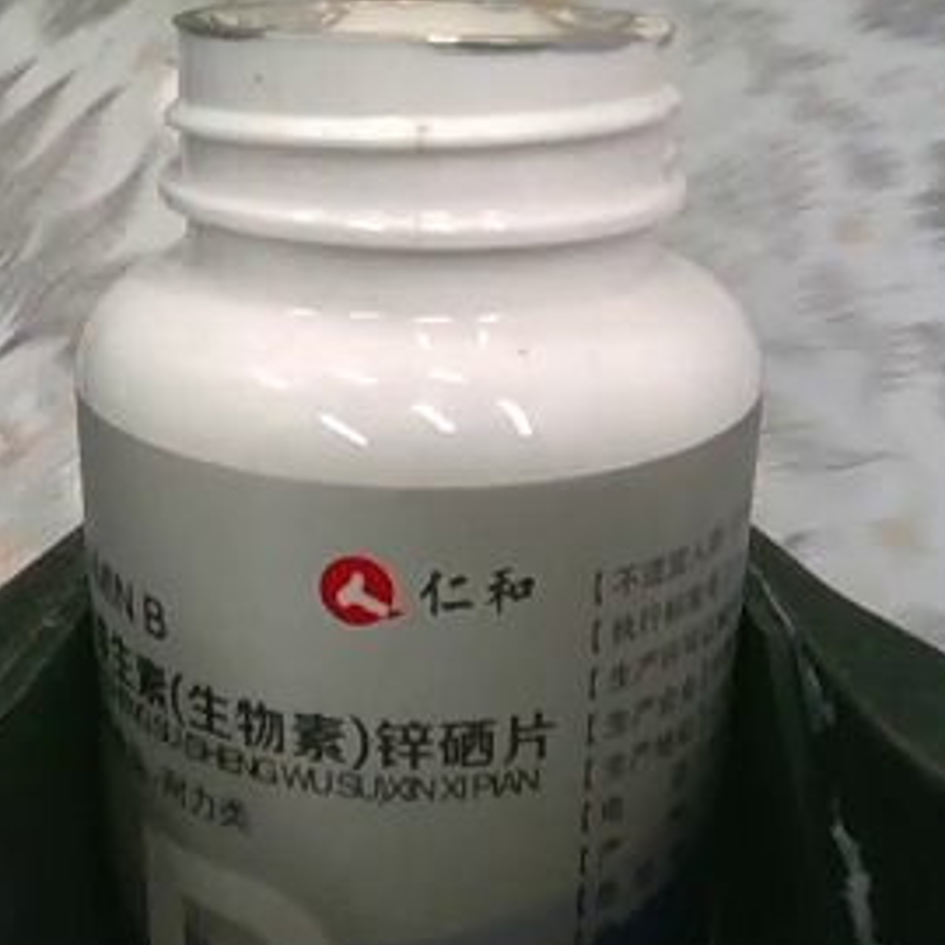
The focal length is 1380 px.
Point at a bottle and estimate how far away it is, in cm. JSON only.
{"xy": [418, 533], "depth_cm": 8.0}
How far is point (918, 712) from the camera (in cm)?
8.6
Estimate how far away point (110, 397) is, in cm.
9.1
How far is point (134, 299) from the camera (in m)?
0.092
